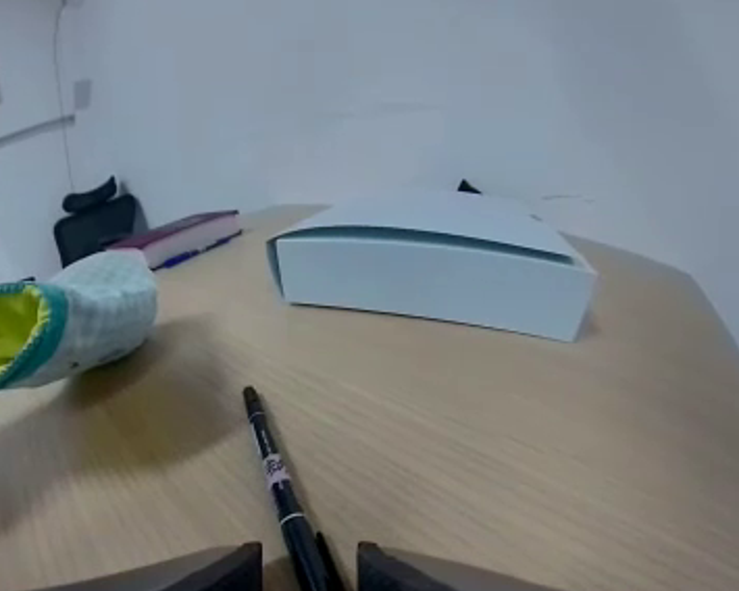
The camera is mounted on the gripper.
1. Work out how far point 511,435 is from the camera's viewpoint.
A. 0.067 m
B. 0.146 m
B. 0.146 m
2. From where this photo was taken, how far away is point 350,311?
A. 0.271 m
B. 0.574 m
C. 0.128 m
A. 0.271 m
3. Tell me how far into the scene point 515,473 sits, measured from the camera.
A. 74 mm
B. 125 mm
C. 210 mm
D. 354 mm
B. 125 mm
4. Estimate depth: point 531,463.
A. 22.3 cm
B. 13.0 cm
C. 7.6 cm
B. 13.0 cm
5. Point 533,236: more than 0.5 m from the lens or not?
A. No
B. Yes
A. No
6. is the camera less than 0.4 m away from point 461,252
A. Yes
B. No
A. Yes
